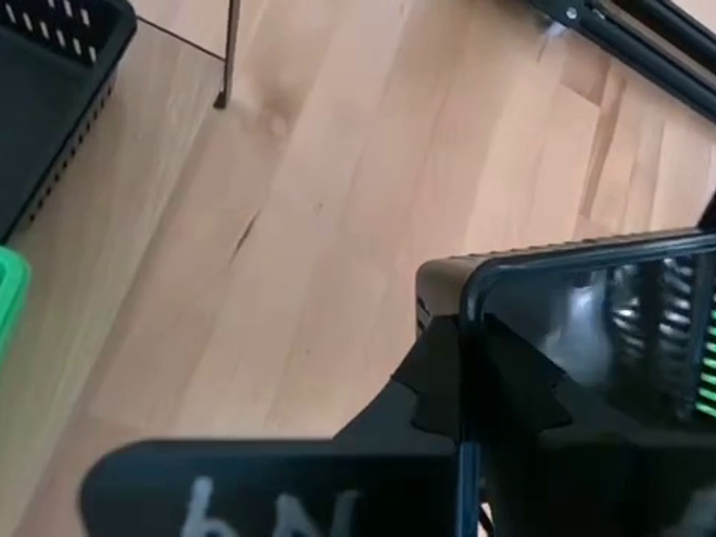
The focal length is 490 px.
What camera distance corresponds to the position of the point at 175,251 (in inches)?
11.17

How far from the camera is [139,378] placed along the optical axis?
0.27 metres

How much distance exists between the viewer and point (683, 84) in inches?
17.09

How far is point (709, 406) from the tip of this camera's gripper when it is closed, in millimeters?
127

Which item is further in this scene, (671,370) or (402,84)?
(402,84)

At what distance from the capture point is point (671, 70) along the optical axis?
428mm

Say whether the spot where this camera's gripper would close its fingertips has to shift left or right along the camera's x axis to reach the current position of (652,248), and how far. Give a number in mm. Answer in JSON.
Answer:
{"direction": "right", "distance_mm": 50}

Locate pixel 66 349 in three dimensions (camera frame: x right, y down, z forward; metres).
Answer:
(-0.131, 0.037, 0.228)

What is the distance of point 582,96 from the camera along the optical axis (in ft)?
1.32

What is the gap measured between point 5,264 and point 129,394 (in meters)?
0.12

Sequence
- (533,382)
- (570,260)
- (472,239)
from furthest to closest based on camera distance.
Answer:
1. (472,239)
2. (570,260)
3. (533,382)

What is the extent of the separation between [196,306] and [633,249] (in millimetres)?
237

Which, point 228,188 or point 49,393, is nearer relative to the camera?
point 49,393

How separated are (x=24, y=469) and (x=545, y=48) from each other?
0.45 m

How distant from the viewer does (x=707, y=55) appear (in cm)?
43.9

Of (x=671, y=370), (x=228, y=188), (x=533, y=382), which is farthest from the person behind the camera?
(x=228, y=188)

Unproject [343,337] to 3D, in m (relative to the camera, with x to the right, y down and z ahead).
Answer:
(-0.008, 0.044, 0.306)

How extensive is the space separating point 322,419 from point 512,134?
0.26 metres

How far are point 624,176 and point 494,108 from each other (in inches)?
5.57

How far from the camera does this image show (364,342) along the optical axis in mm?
310

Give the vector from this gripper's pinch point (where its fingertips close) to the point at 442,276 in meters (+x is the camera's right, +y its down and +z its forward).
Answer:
(0.000, -0.016, 0.007)

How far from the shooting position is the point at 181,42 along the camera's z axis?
0.856 feet

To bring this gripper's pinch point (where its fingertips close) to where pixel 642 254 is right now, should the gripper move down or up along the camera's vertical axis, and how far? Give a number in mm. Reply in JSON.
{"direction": "up", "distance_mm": 21}

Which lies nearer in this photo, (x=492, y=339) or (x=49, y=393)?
(x=492, y=339)

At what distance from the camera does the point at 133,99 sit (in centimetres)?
24.9

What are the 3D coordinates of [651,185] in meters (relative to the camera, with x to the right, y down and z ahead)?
(0.271, -0.077, 0.415)

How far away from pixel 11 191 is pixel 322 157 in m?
0.17
